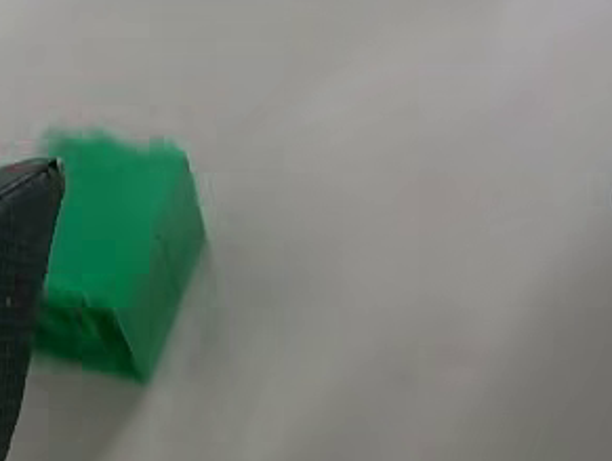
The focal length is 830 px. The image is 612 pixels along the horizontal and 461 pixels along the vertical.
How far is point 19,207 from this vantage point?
8.4 centimetres

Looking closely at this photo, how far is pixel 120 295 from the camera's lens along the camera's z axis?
14.9cm

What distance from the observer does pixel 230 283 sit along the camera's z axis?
7.13 inches

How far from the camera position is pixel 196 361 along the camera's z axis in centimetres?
17.0

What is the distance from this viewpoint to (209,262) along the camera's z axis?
185 mm

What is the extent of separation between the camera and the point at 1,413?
79mm

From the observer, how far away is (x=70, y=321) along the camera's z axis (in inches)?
6.17
